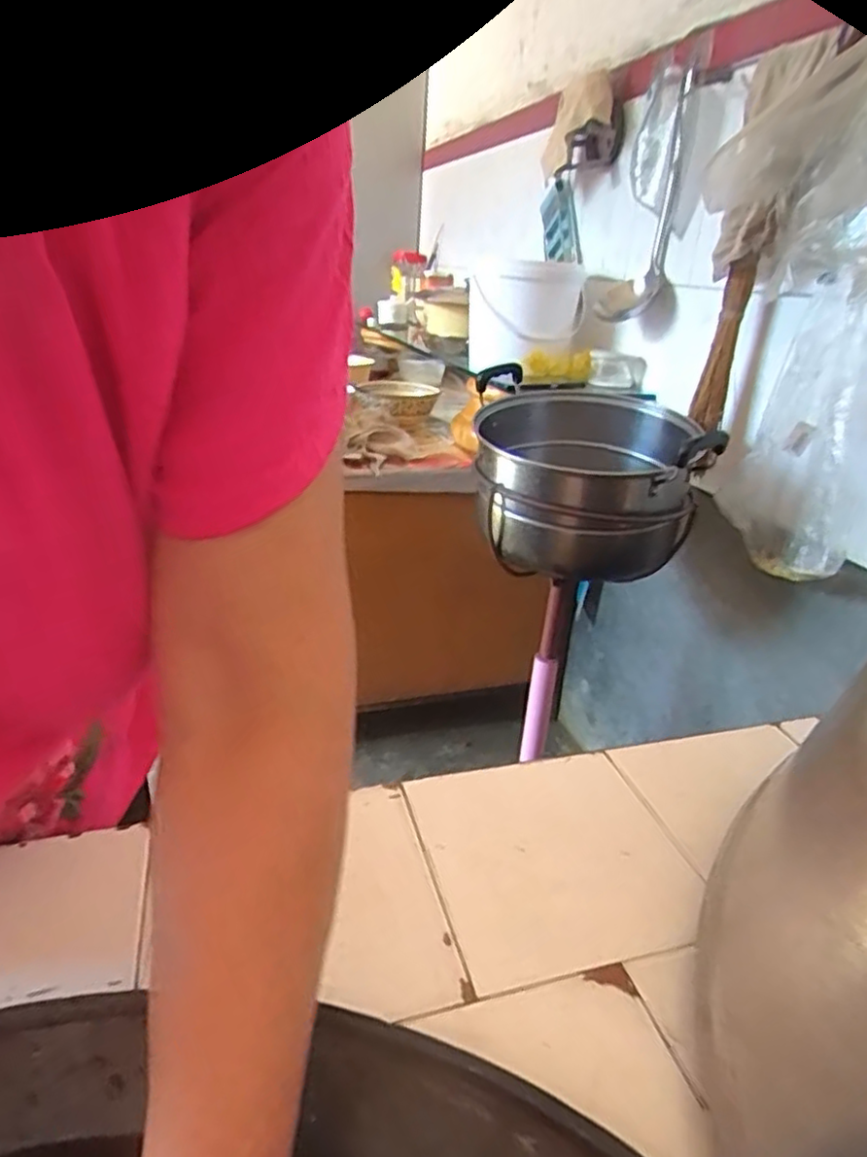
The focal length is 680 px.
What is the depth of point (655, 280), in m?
1.10
